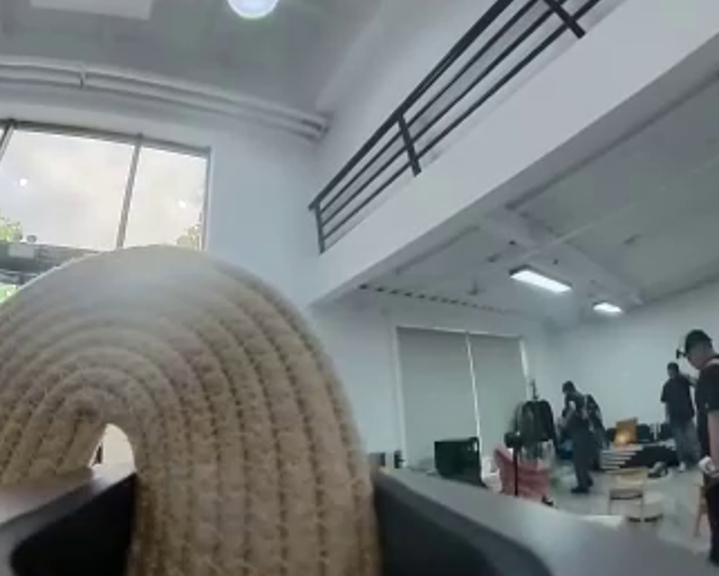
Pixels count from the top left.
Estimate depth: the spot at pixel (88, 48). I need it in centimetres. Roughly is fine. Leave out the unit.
284
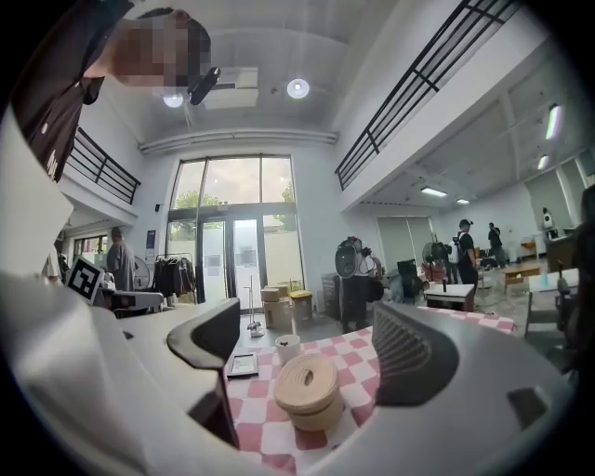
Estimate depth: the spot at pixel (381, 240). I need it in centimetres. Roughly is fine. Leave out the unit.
385
